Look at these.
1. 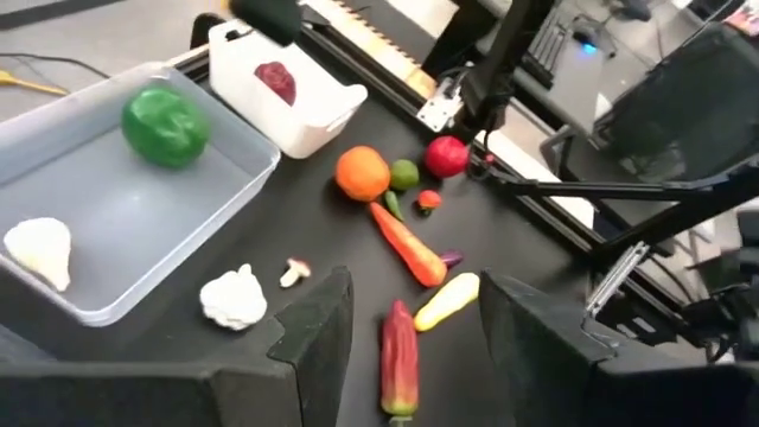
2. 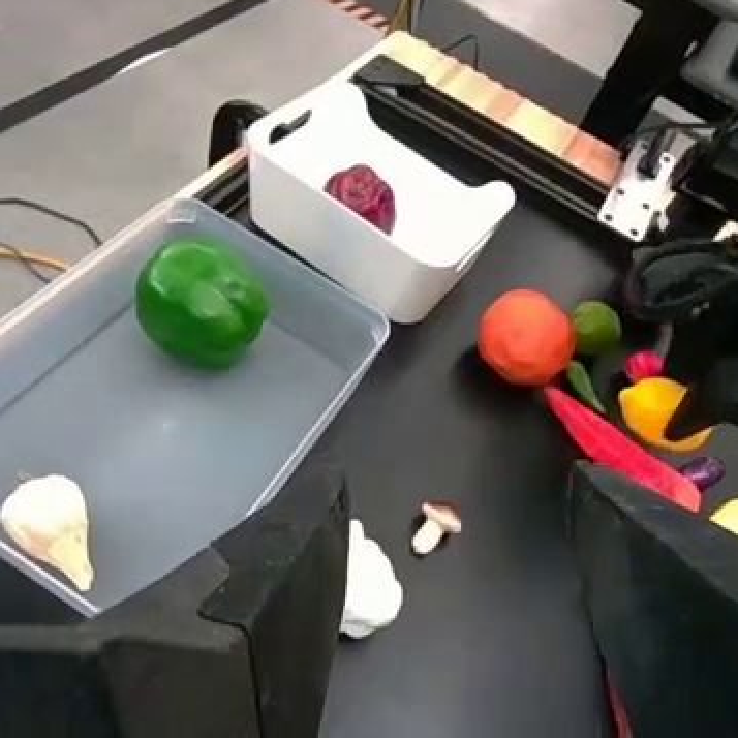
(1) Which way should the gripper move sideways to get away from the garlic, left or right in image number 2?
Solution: right
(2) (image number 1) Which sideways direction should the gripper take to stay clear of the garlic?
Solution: right
